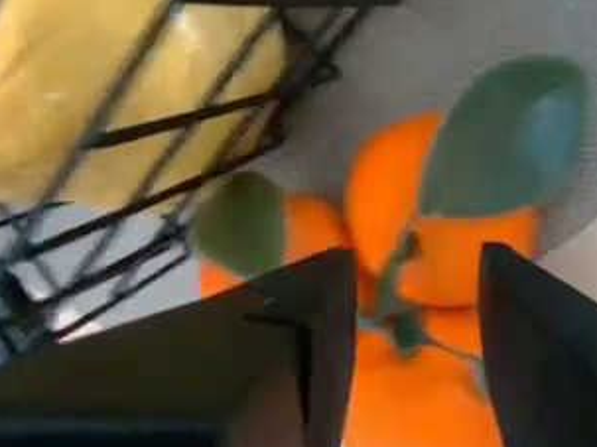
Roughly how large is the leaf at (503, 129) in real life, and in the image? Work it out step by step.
Real size ≈ 3.2 cm
Edge pixels: (496, 213), (510, 62)
Size in pixels = √((510 − 496)² + (213 − 62)²) = 152 px
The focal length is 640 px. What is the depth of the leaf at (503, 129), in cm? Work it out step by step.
Depth = focal length × real size ÷ size in pixels = 640 × 3.2 ÷ 152 = 13.5 cm
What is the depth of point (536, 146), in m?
0.129
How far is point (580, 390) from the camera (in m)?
0.067
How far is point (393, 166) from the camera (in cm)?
13.6
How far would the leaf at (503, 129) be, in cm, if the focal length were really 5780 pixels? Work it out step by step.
Depth = focal length × real size ÷ size in pixels = 5780 × 3.2 ÷ 152 = 121.7 cm
